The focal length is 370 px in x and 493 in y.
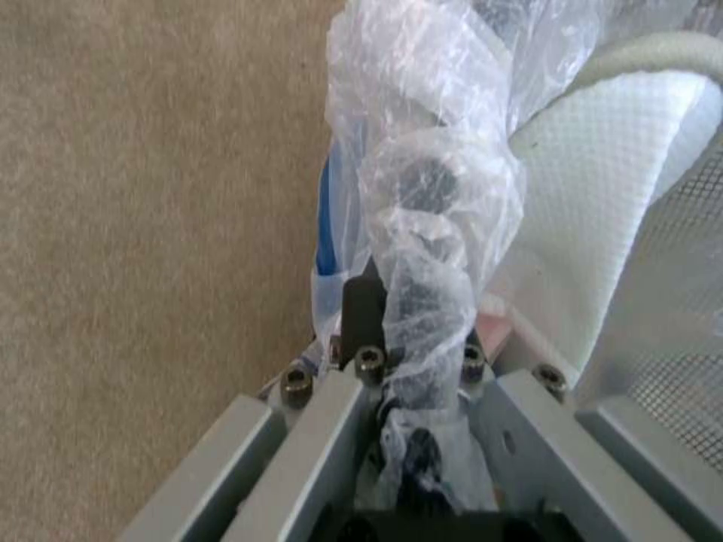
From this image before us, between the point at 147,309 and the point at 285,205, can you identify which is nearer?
the point at 147,309

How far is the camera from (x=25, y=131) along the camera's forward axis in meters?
0.308

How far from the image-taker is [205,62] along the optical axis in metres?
0.360

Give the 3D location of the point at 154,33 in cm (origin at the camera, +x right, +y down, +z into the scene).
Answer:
(-19.7, -17.3, 34.8)

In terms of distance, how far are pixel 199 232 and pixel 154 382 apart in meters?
0.108

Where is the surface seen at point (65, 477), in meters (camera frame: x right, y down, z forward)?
(-0.239, 0.125, 0.294)

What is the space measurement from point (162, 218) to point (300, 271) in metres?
0.131

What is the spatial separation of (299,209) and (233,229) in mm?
66

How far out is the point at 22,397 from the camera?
291 mm

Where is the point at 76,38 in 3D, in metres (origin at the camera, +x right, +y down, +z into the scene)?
(-0.256, -0.159, 0.326)

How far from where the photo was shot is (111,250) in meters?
0.320

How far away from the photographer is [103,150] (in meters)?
0.325

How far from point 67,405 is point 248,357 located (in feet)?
0.481

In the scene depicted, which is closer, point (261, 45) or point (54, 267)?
point (54, 267)

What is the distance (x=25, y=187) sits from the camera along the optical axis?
30.4 centimetres

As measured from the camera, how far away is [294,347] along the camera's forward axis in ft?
1.174

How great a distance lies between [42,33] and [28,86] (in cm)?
3.9

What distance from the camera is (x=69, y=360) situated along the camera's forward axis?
0.303 meters

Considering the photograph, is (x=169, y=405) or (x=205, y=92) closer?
(x=169, y=405)

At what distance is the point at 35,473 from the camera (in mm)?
289

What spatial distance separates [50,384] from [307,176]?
10.25 inches
